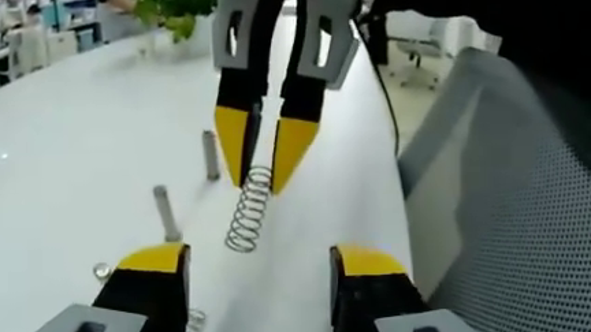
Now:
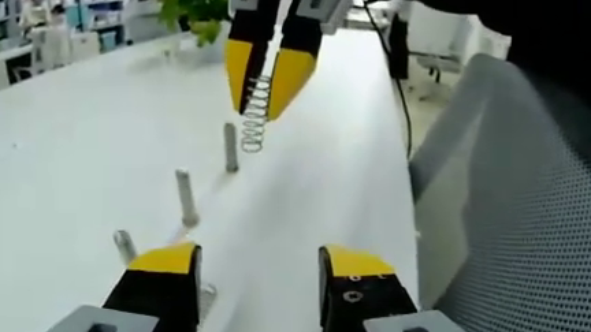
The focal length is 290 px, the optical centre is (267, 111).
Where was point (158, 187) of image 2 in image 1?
[137, 201]
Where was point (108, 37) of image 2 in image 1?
[85, 35]
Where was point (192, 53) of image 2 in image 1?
[168, 51]
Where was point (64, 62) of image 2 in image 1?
[42, 64]
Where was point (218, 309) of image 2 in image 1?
[207, 328]
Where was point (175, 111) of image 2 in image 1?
[152, 114]
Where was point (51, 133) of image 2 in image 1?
[27, 144]
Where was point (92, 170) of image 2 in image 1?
[69, 184]
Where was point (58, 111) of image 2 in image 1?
[34, 119]
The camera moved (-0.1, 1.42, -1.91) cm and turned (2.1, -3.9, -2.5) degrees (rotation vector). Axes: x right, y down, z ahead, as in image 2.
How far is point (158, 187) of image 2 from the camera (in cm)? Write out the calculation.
Match in image 1: (137, 201)
Lens distortion: too large to triangulate
Estimated depth: about 29.8 cm
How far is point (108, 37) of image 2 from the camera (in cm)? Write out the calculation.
Match in image 1: (85, 35)
Lens distortion: too large to triangulate
Estimated depth: about 420.1 cm
